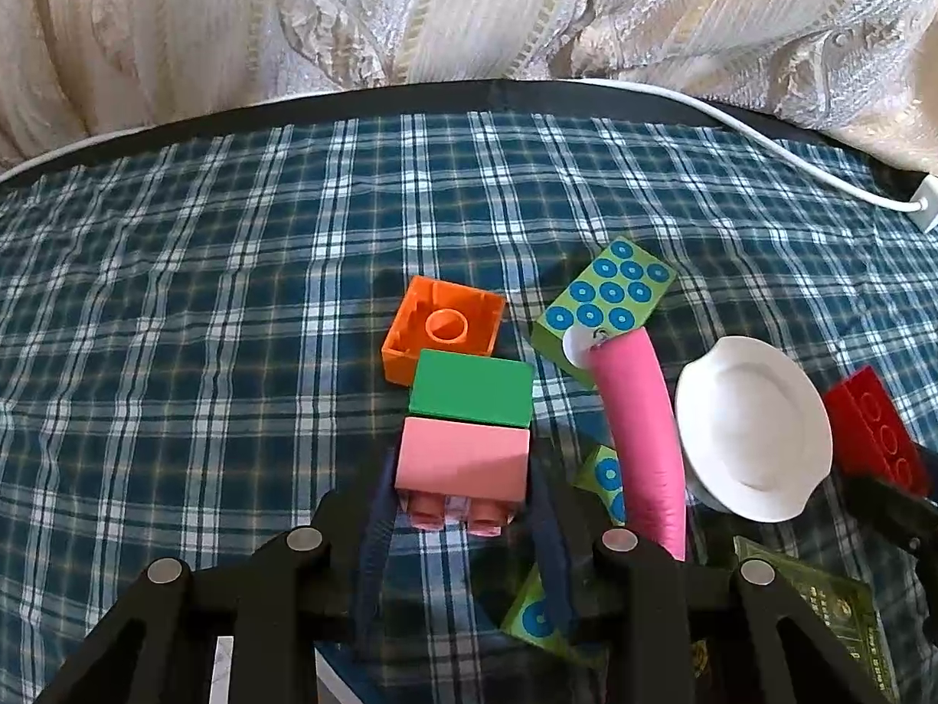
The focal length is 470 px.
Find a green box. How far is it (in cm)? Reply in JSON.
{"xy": [616, 293], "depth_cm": 16.3}
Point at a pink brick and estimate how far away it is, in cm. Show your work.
Position in the image: (450, 459)
Endpoints: (400, 453), (527, 466)
Size in pixels = √((527 - 400)² + (466 - 453)²) = 128 px
Real size ≈ 3.1 cm
Depth = focal length · real size / size in pixels = 470 · 3.1 / 128 = 11.4 cm
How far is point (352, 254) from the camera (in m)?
0.189
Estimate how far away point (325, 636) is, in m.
0.062
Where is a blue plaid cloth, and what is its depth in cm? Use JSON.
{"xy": [106, 369], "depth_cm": 15.1}
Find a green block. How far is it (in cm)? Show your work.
Position in the image: (455, 387)
Endpoints: (415, 381), (531, 396)
Size in pixels = √((531 - 415)² + (396 - 381)²) = 117 px
Real size ≈ 3.1 cm
Depth = focal length · real size / size in pixels = 470 · 3.1 / 117 = 12.5 cm
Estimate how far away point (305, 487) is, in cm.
13.4
